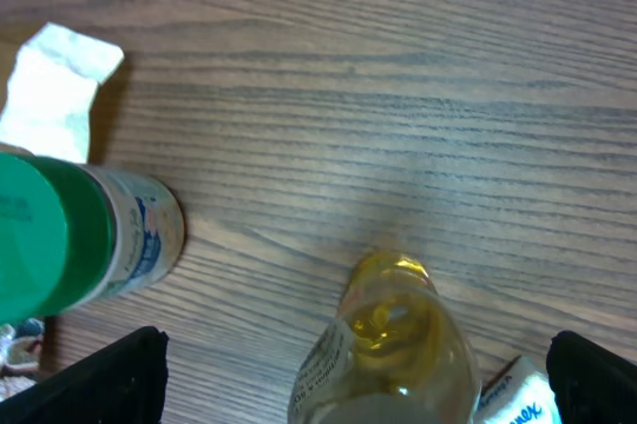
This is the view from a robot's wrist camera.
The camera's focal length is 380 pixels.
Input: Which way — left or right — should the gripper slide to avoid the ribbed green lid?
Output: Right
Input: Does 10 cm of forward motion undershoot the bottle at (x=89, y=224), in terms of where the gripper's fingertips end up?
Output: No
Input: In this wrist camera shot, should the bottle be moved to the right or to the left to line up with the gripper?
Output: Right
